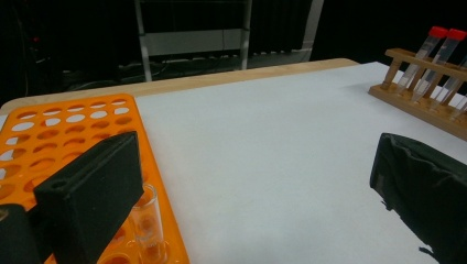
Report the depth value at pixel <327, 138>.
A. 13.1 inches B. 25.4 inches C. 49.3 inches D. 6.8 inches
A

Work out how far pixel <375, 111> is from the camera's viewpoint.
A. 16.0 inches B. 9.1 inches
A

how far apart pixel <214, 69> and the orange rack at <66, 132>
A. 77.1 inches B. 50.4 inches
A

Is pixel <210, 113> located more distant from the camera compared to the orange rack at <66, 132>?
A. Yes B. No
A

